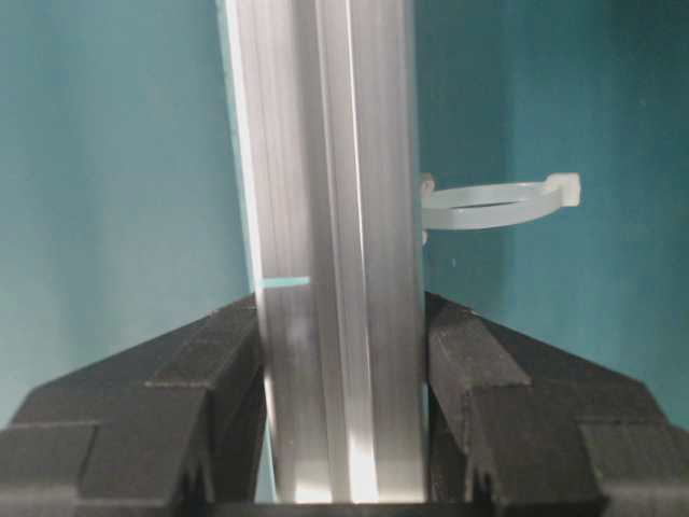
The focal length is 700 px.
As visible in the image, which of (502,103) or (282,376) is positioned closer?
(282,376)

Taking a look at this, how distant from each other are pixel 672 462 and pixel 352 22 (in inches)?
3.15

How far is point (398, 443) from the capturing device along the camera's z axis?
0.131 meters

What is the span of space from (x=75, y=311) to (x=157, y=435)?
18.9cm

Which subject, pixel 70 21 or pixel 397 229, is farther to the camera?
pixel 70 21

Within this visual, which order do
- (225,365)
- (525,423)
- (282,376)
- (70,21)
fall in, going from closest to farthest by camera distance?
(525,423), (225,365), (282,376), (70,21)

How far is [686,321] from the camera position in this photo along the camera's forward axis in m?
0.269

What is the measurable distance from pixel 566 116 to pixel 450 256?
0.063 m

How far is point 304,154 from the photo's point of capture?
4.70 inches

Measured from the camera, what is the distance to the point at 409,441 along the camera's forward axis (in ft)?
0.429

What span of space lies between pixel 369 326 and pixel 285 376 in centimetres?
1.8

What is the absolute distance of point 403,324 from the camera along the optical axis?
126 mm

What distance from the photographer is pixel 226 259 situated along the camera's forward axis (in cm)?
25.2

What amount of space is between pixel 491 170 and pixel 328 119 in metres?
0.139

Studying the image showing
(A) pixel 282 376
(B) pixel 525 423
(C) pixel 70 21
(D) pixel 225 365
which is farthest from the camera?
(C) pixel 70 21

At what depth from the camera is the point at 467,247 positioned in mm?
255

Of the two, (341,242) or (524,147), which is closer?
(341,242)

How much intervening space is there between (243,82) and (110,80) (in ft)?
0.429

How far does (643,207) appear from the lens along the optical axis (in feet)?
0.829

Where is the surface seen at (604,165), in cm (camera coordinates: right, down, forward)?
(9.3, -3.6, 24.7)

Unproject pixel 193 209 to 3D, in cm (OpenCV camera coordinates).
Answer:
(-5.1, -2.1, 24.5)

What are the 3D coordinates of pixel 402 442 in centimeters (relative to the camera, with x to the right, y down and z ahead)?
(1.2, 3.2, 13.1)

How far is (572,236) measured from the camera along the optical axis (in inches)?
10.06
